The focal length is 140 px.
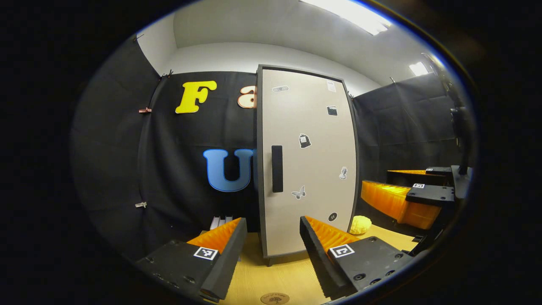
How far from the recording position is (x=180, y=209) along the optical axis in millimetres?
696

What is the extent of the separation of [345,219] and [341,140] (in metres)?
0.366

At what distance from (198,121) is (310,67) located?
4.232 feet

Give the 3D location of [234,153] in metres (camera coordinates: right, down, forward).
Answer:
(-0.225, -0.004, 0.839)

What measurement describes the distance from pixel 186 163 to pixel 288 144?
0.680 meters

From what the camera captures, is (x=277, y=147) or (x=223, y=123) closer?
(x=277, y=147)

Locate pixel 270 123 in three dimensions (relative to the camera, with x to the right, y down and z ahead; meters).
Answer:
(0.003, -0.110, 0.418)

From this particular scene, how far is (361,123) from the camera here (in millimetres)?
1211

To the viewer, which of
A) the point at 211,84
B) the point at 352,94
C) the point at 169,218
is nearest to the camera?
the point at 169,218

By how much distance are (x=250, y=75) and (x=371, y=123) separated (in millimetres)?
1299

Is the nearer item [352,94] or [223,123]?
[223,123]

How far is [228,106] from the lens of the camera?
878mm

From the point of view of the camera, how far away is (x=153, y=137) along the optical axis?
68.0 centimetres

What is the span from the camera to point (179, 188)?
712 millimetres

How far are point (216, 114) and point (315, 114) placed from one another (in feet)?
2.216

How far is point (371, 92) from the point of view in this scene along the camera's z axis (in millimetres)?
1034

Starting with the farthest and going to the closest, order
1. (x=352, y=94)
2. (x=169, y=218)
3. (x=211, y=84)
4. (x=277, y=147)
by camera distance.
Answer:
(x=352, y=94) → (x=211, y=84) → (x=169, y=218) → (x=277, y=147)

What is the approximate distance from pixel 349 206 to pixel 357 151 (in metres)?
0.252

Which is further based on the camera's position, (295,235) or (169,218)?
(169,218)

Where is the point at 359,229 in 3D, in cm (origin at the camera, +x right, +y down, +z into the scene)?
(50.8, 49.0, 52.7)

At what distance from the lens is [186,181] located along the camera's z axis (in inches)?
28.83

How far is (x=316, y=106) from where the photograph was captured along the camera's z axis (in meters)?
0.450

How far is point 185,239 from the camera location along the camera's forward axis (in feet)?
2.192
